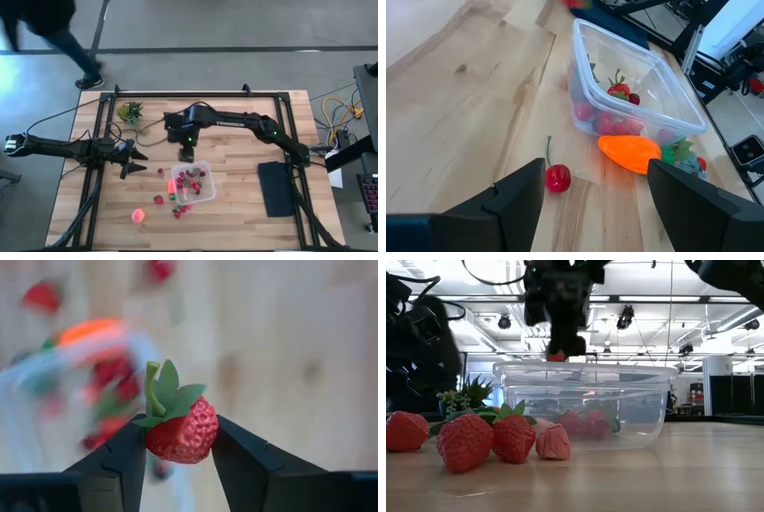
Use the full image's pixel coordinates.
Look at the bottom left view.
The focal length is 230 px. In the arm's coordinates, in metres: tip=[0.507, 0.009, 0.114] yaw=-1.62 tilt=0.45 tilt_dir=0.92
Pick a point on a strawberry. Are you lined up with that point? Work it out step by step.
Strawberry: pixel (180, 431)
Going straight down, the gripper lands at: (184, 425)
Gap right in the image ~ 0.006 m
Gap up in the image ~ 0.004 m
Image right, in the arm's axes = (cos(yaw), sin(yaw)) = (cos(-1.62), sin(-1.62)) = (-0.049, -0.999)
Image up, in the arm's axes = (-sin(yaw), cos(yaw)) = (0.999, -0.049)
Move = gap right * image right + gap up * image up = 0.006 * (-0.049, -0.999) + 0.004 * (0.999, -0.049) = (0.004, -0.006) m
Goal = tip + move = (0.507, 0.009) + (0.004, -0.006) = (0.511, 0.003) m
Length of the move = sqrt(0.004**2 + (-0.006)**2) = 0.007 m
Lined up (within 0.02 m)? 0.007 < 0.02, so yes
